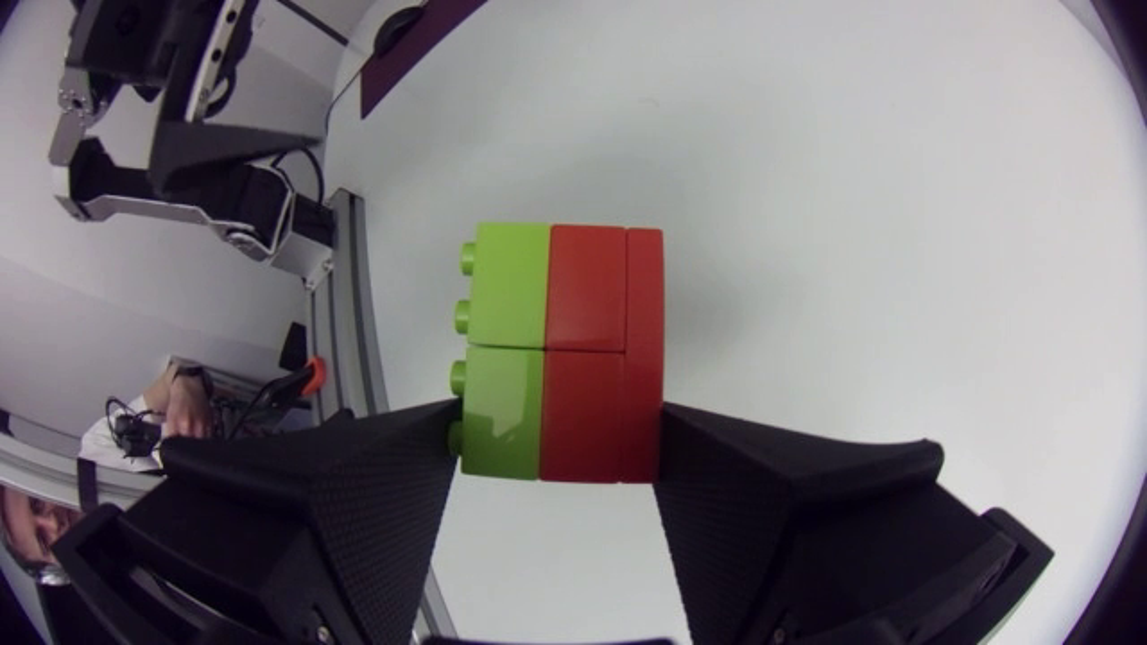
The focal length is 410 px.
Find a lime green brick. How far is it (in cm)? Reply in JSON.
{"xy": [495, 382], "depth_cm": 11.0}
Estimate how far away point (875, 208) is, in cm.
17.2
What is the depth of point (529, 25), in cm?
38.8
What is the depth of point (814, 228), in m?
0.191
